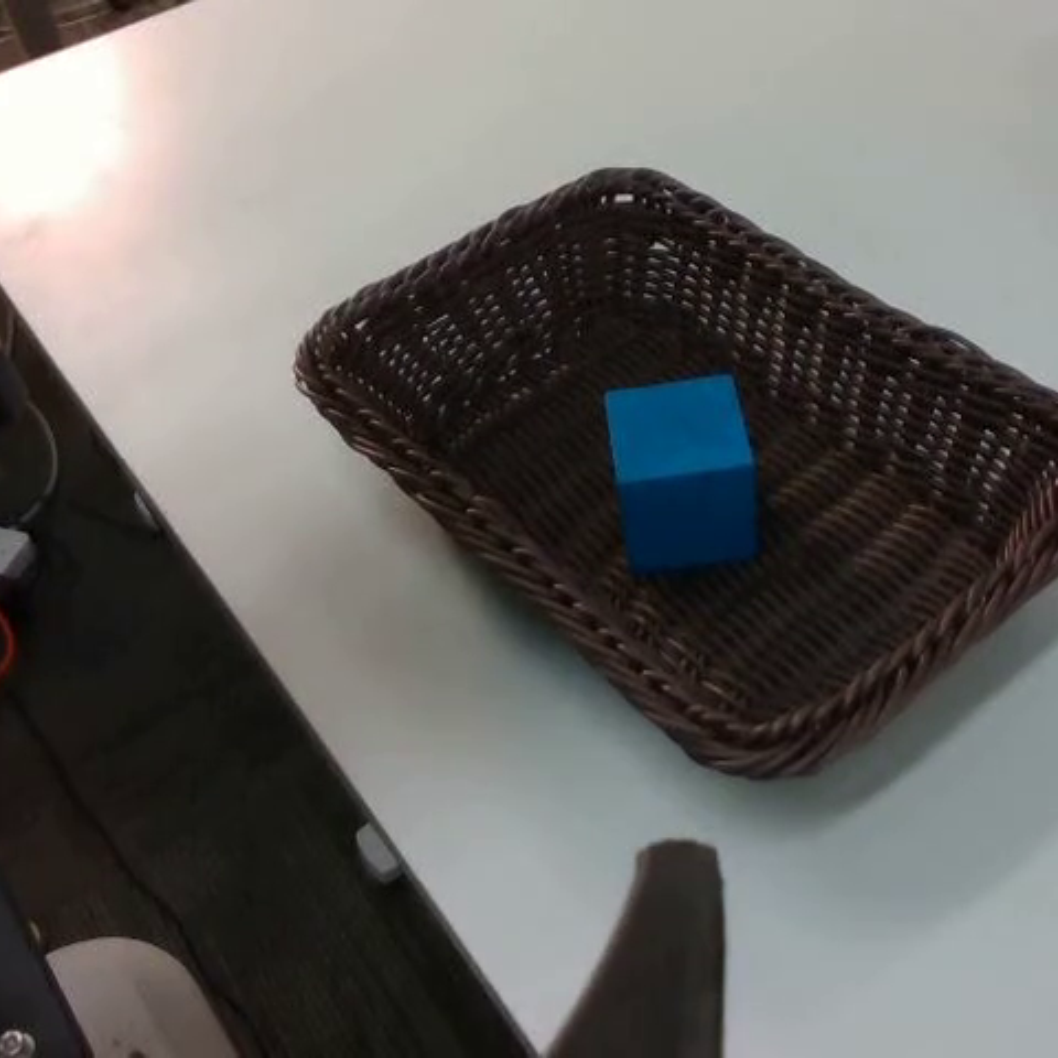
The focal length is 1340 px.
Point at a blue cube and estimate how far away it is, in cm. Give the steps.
Location: (686, 468)
Opposite edges: (672, 383), (700, 568)
Apparent size = sqrt((700 - 672)^2 + (568 - 383)^2) = 187 px
Actual size: about 7.0 cm
Depth = focal length * actual size / apparent size = 1340 * 7.0 / 187 = 50.2 cm
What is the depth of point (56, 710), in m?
1.461
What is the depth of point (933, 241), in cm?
65.5
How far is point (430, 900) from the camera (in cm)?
43.7
